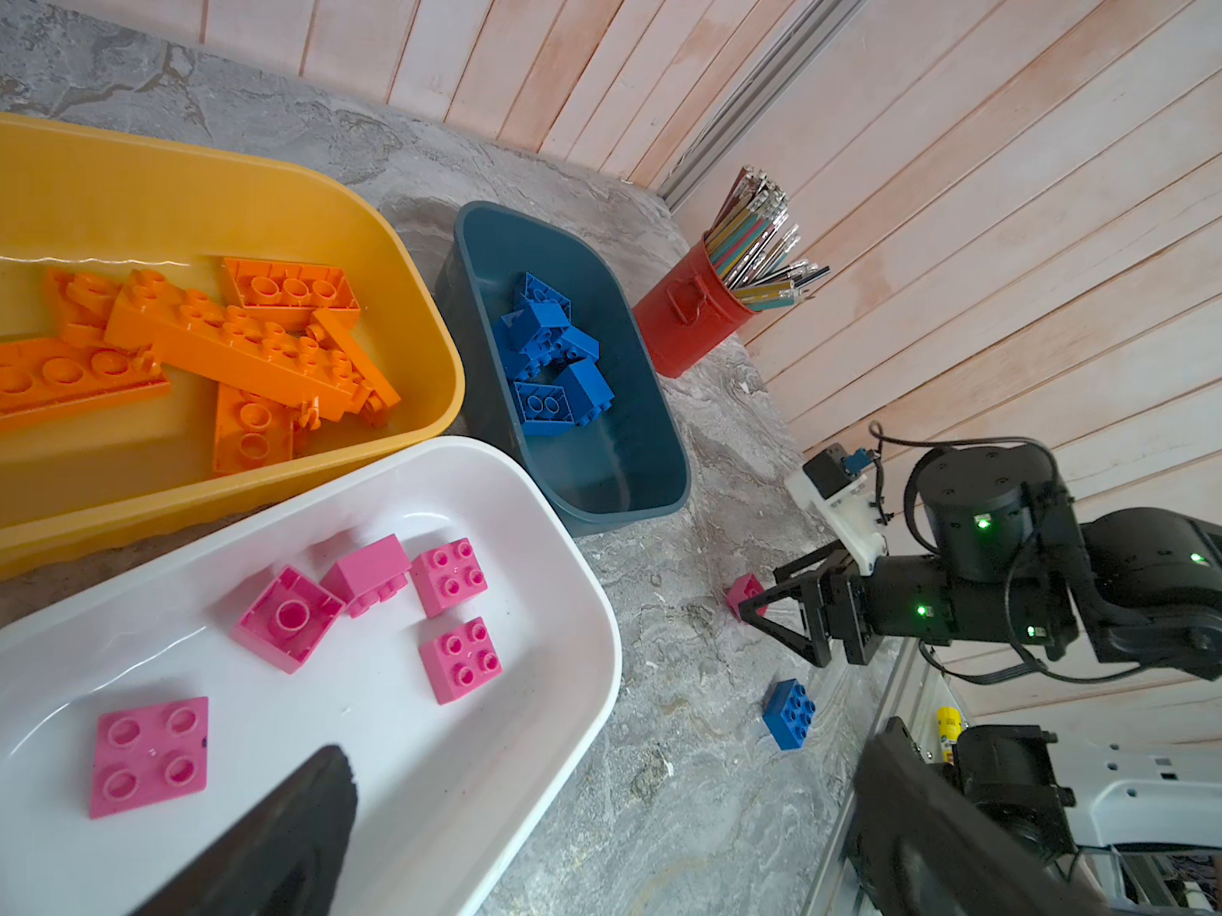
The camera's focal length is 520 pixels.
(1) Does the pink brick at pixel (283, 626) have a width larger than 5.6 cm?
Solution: no
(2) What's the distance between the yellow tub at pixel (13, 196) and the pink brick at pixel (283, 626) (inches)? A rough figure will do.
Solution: I'd say 8 in.
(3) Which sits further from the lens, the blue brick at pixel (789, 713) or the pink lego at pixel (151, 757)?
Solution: I'd go with the blue brick.
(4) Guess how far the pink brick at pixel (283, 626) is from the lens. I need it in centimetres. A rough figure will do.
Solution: I'd say 23 cm.
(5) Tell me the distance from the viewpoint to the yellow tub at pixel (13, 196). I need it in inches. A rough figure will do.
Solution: Close to 9 in.
